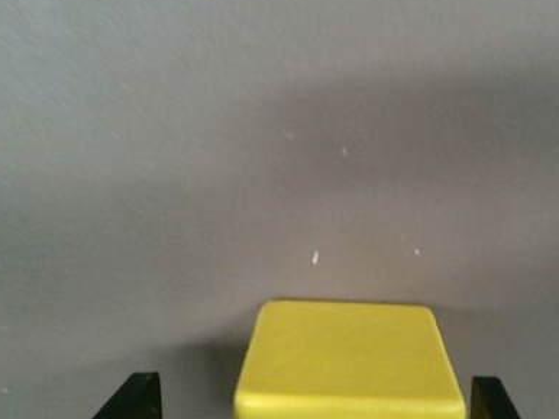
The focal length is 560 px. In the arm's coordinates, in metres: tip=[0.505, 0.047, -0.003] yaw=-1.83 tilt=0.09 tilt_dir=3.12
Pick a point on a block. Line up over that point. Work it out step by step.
Block: at (348, 418)
Spot straight below the gripper: (321, 393)
Offset right in the image ~ 0.007 m
Offset up in the image ~ 0.019 m (measured parallel to the ground, though from here the point appears below the landing spot)
Image right, in the arm's axes = (cos(yaw), sin(yaw)) = (cos(-1.83), sin(-1.83)) = (-0.256, -0.967)
Image up, in the arm's axes = (-sin(yaw), cos(yaw)) = (0.967, -0.256)
Move = offset right * image right + offset up * image up = 0.007 * (-0.256, -0.967) + 0.019 * (0.967, -0.256) = (0.017, -0.012) m
Goal = tip + move = (0.505, 0.047) + (0.017, -0.012) = (0.522, 0.035) m
Length of the move = sqrt(0.017**2 + (-0.012)**2) = 0.021 m
Lined up before moving (within 0.02 m)? 0.021 >= 0.02, so no
